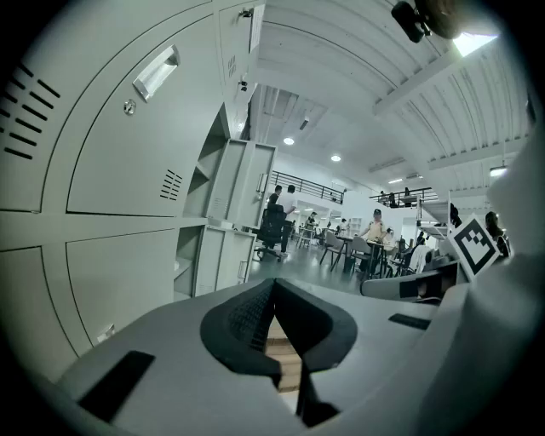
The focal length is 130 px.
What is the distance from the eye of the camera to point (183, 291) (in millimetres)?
563

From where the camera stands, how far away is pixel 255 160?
60.9cm

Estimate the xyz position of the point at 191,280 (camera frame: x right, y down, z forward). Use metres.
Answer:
(-0.429, 0.339, 0.570)

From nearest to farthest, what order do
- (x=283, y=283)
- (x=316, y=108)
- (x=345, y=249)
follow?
(x=283, y=283) < (x=345, y=249) < (x=316, y=108)

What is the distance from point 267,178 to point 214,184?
0.863ft

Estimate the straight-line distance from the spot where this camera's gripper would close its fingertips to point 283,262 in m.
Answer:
2.60

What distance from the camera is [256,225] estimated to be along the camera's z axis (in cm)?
59.3

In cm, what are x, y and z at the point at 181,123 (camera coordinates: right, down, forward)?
(-19.7, -20.4, 20.8)

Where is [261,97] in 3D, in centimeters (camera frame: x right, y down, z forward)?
(-38.3, -393.6, 333.2)

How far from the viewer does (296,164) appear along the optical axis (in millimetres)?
5566

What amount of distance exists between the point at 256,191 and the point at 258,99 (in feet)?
15.55

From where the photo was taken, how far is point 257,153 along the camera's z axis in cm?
61.1

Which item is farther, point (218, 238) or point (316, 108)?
point (316, 108)

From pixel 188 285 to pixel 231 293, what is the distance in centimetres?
72.1

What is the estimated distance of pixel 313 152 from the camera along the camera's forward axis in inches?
219.72

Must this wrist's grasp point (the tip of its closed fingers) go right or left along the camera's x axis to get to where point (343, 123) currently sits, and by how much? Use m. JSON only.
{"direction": "right", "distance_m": 2.670}

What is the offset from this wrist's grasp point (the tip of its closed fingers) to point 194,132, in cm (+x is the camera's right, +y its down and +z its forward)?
(-21.2, -27.4, 16.1)

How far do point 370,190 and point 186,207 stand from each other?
7.42 metres

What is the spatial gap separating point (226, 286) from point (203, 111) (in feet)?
2.47

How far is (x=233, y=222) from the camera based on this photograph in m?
0.58

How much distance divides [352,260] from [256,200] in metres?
3.02

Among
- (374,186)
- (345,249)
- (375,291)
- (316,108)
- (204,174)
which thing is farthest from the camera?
(374,186)

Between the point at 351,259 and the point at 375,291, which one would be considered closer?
the point at 375,291

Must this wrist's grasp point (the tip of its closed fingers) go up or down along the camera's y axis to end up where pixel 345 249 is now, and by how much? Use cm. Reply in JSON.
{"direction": "down", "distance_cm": 65.5}

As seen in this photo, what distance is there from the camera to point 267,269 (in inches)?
79.94

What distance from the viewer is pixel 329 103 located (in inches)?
129.03

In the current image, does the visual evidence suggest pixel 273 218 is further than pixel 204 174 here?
Yes
